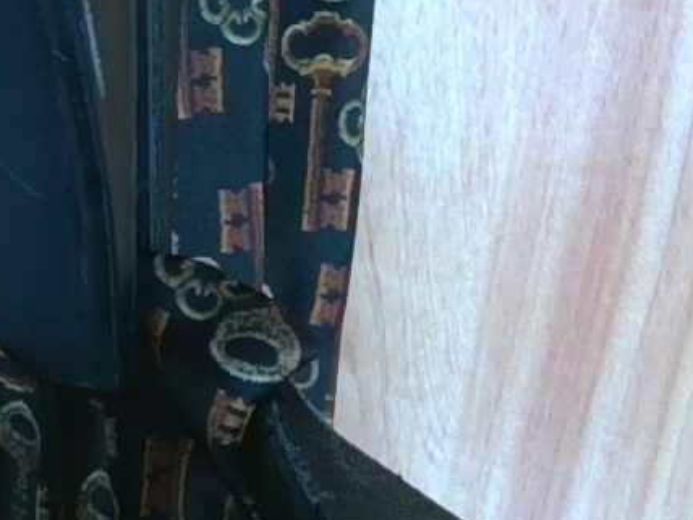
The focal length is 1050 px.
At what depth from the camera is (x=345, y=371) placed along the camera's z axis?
6.27 inches

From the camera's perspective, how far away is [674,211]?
0.17 meters

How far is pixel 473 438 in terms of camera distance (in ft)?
0.53

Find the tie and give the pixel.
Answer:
(274, 13)

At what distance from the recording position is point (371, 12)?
0.499ft

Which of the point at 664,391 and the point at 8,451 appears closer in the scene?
the point at 8,451

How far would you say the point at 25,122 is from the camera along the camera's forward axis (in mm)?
104

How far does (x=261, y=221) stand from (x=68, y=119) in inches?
1.99

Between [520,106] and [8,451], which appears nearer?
[8,451]

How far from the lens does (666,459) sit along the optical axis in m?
0.17

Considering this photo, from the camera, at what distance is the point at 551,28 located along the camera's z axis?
0.16m

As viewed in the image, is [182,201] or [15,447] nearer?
[15,447]

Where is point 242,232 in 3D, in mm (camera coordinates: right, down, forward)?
(-15, -4, 148)

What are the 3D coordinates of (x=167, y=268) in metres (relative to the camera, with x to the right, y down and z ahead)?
(-0.022, 0.001, 0.127)

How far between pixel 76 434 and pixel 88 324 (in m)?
0.01

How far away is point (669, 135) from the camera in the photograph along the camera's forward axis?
0.537 ft

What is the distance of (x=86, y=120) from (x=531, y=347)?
85 millimetres

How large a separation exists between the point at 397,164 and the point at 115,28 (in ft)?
0.21
